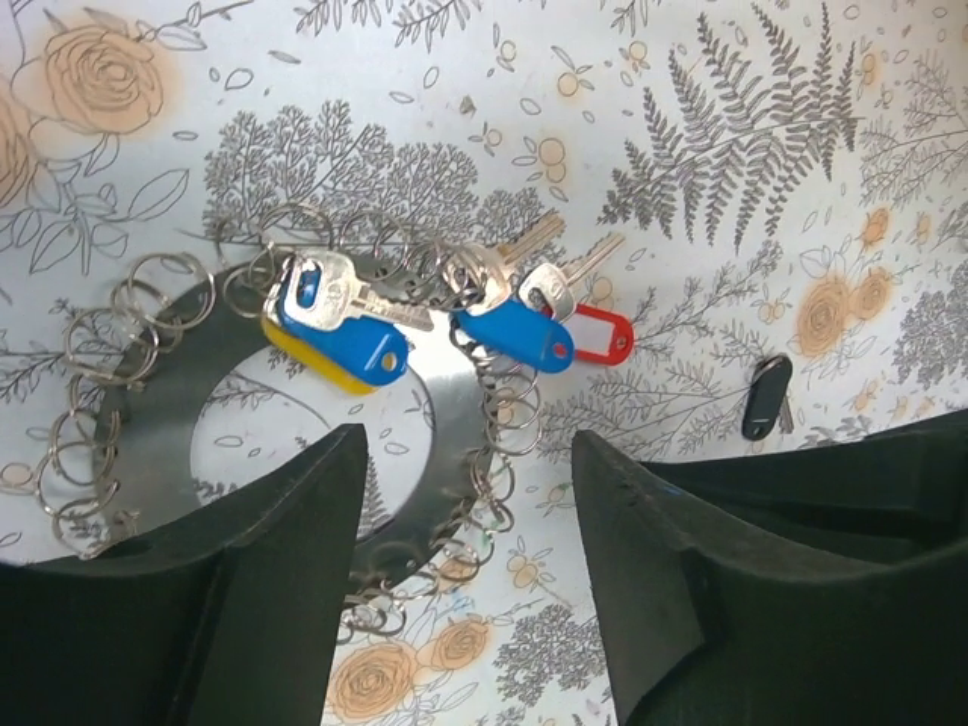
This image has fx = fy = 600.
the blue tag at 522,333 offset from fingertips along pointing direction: 69 mm
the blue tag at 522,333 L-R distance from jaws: 20 mm right
